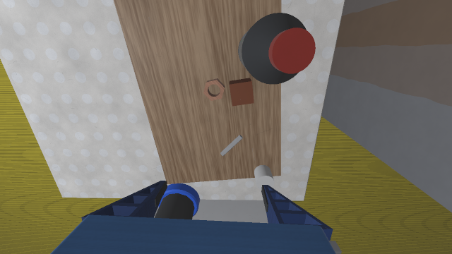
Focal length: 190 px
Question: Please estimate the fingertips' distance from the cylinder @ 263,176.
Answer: The cylinder @ 263,176 is located 245 mm from the end effector's fingertips.

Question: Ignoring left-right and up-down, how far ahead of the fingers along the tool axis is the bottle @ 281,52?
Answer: In the gripper's forward direction, the gap from the tips to the bottle @ 281,52 measures 34 mm.

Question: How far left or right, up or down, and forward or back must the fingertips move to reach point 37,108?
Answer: The hand-frame displacement from the fingertips to point 37,108 is 356 mm left, 3 mm up and 223 mm forward.

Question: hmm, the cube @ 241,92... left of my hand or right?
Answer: In the photo, the cube @ 241,92 is found to the right of the gripper.

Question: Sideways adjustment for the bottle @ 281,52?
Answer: In the left-right direction, the bottle @ 281,52 is displaced from the claw by 46 mm right.

